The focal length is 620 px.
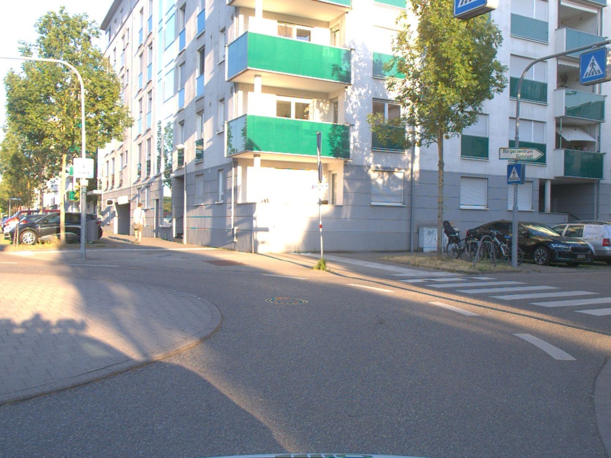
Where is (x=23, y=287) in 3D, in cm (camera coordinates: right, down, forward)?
(-573, 115, 1243)

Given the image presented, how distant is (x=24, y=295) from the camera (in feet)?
36.7

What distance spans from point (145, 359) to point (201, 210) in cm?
2184

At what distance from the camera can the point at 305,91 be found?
24.8 meters

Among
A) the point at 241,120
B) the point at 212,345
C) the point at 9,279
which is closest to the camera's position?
the point at 212,345

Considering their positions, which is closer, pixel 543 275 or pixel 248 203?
pixel 543 275

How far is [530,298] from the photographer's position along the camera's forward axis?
1307 cm

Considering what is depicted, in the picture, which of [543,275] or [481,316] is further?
[543,275]

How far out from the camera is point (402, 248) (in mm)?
26001

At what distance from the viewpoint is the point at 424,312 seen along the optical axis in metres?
10.7

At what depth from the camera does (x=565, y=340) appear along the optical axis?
335 inches

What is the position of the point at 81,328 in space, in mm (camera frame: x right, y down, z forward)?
(-3034, 1287, 8273)

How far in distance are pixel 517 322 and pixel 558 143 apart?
26698mm

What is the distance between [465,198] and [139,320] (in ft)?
70.2

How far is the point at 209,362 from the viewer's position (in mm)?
6776

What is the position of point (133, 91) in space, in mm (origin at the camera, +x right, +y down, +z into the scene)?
(-11959, -9129, 42678)

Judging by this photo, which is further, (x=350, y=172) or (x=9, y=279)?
(x=350, y=172)

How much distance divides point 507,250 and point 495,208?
8329 millimetres

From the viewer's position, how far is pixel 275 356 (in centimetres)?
709

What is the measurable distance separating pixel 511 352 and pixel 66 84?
21142 millimetres

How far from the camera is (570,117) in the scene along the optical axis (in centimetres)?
3056

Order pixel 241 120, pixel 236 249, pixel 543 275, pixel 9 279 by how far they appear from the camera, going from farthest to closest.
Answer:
pixel 236 249 > pixel 241 120 > pixel 543 275 > pixel 9 279

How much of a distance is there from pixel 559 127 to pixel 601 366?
28.7 meters
